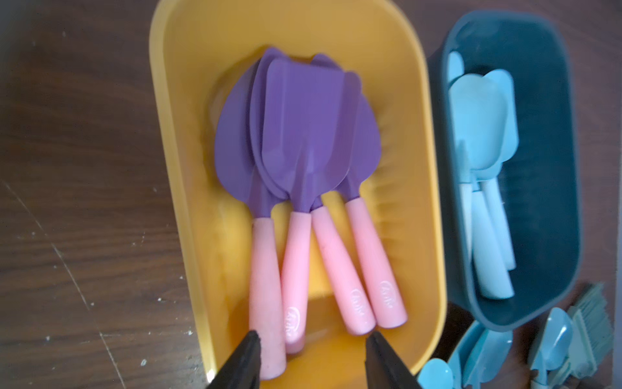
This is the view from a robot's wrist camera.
What's the distance to the yellow box at (182, 134) from the camera position?
About 11.7 cm
How much extra distance from the camera does point (554, 166) have compared with point (255, 167)?
About 7.8 cm
How far does the camera sit from point (534, 321)?
About 31.3 cm
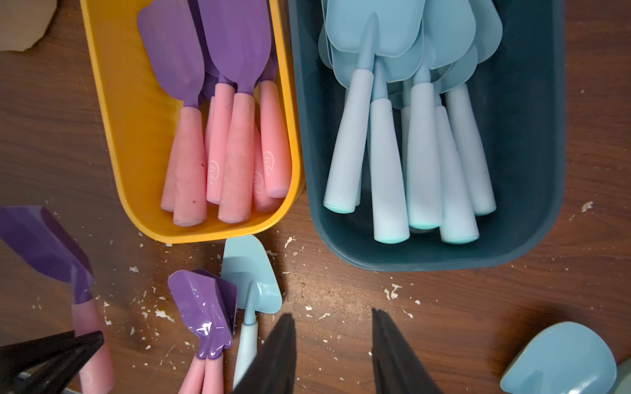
What's the distance to the blue box at (538, 169) from the camera position?
About 15.5 cm
How far does the camera sit from point (410, 306)?
About 22.9 cm
